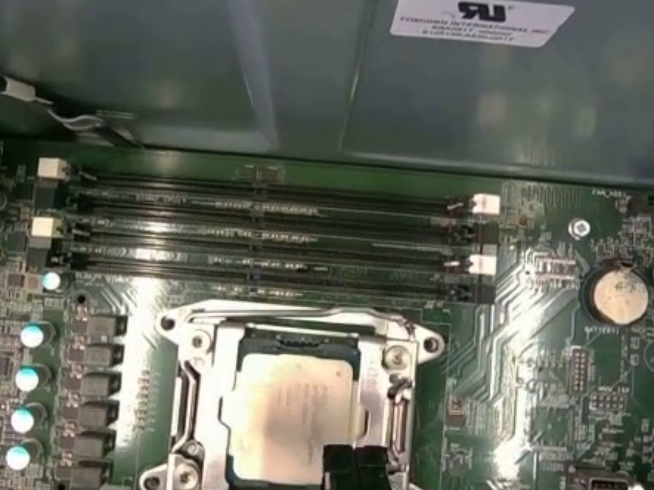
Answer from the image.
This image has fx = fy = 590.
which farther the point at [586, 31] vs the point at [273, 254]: point at [273, 254]
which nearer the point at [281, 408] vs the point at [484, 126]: point at [484, 126]
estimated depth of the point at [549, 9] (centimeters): 10
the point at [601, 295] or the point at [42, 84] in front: point at [42, 84]
